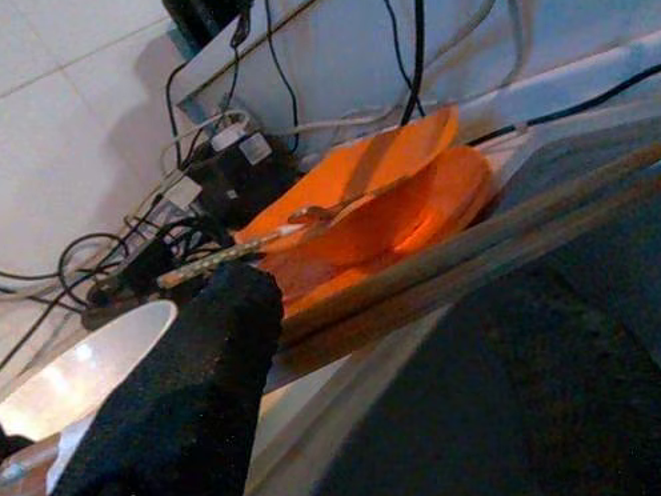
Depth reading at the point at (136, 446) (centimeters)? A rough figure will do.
About 6 centimetres from the camera.
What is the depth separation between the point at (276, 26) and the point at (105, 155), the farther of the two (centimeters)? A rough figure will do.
Something like 23 centimetres.
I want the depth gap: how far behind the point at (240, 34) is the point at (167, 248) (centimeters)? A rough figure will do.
It's 13 centimetres deeper.
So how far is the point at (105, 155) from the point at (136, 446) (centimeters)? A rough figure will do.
Around 86 centimetres.
